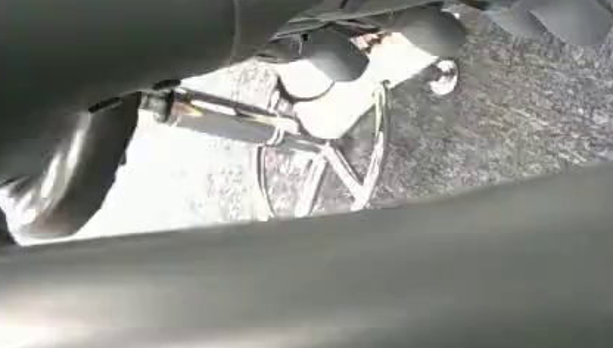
> Nearer to camera: the surface at (271,192), or the surface at (528,103)? Reply in plain English.
The surface at (528,103) is closer to the camera.
> Estimate how far from the lens the surface at (425,103) is. Measure in m. A rough figure will do. Reply in plain English.
That's 0.81 metres.
> the depth at the surface at (473,157)? Measure in m. A rough figure will do. Reply in plain English.
It's roughly 0.73 metres from the lens.
> Report the depth value at the surface at (391,74). Measure in m. A rough figure will do. Reply in plain English.
0.84 metres or so.
> How far does the camera sit from the surface at (329,164)? Measure in m. A rough figure will do. Reply in plain English.
I'd estimate 0.92 metres.
> Let me know the depth of the surface at (498,142). Measure in m. A rough figure will do. Reply in plain English.
Maybe 0.70 metres.
